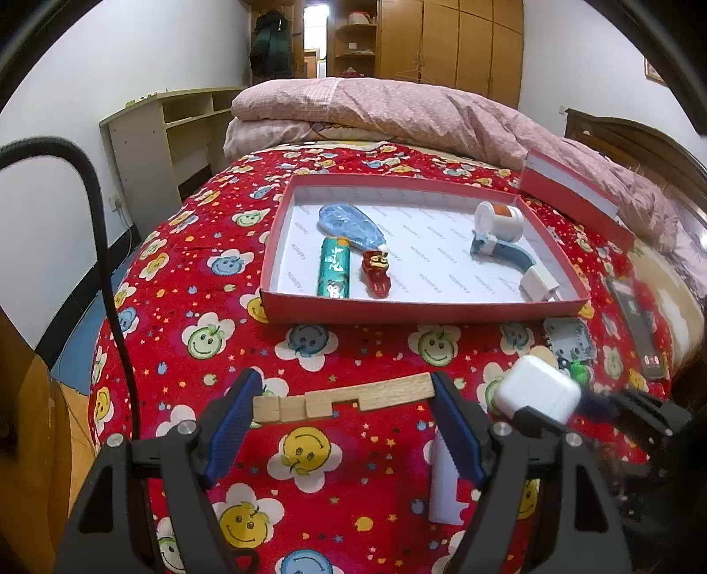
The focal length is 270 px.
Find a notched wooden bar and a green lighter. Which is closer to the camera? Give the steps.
Notched wooden bar: pixel (342, 399), depth ≈ 10.4 cm
Green lighter: pixel (334, 272), depth ≈ 20.0 cm
Compare the depths: 10.4 < 20.0
Answer: notched wooden bar
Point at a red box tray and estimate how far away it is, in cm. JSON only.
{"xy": [420, 311], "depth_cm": 16.7}
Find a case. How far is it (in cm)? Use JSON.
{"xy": [536, 392], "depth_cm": 12.3}
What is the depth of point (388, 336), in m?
0.181
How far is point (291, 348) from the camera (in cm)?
17.3
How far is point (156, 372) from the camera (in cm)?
15.0
